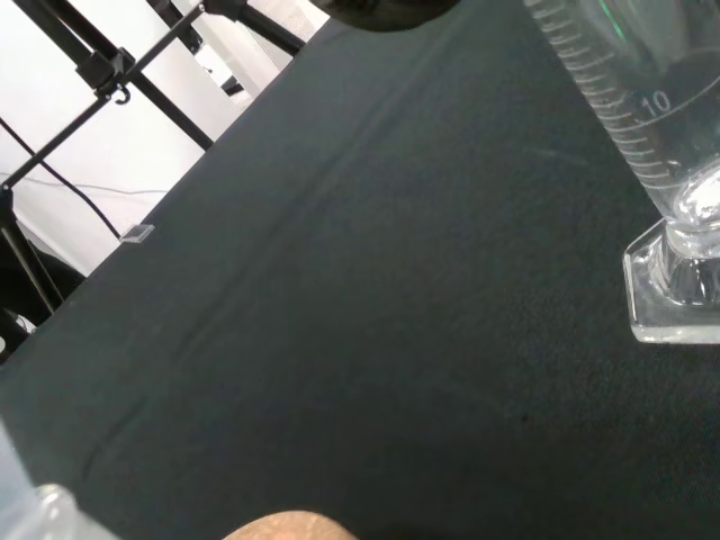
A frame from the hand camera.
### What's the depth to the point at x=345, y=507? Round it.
About 0.22 meters

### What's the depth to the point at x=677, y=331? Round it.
About 0.19 meters

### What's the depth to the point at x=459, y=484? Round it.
About 0.20 meters

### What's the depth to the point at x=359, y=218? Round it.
About 0.35 meters

